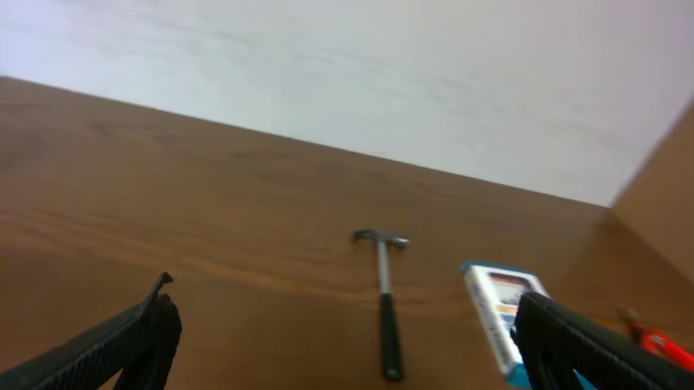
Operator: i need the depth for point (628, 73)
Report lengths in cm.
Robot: about 55.0 cm
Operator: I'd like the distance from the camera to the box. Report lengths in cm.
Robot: about 33.3 cm
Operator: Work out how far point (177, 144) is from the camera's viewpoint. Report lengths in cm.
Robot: about 50.5 cm
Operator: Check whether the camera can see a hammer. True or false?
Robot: true
